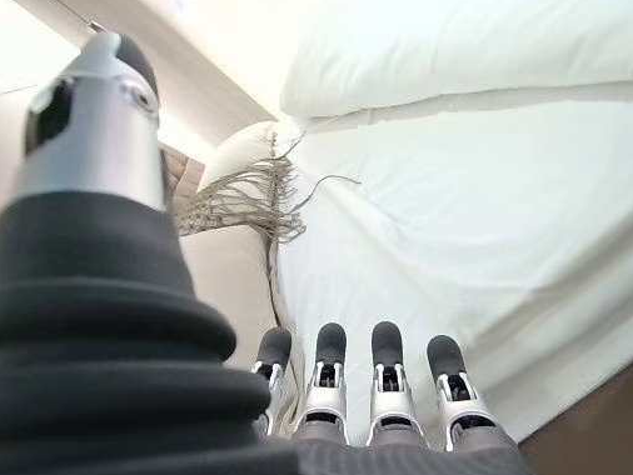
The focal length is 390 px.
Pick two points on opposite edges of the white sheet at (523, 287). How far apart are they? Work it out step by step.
Physical span ≈ 45.3 cm
Edge pixels: (511, 92), (532, 430)
Apparent span = √((532 − 511)² + (430 − 92)²) = 339 px
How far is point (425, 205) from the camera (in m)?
0.59
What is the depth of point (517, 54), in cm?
50.7
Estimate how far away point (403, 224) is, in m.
0.60
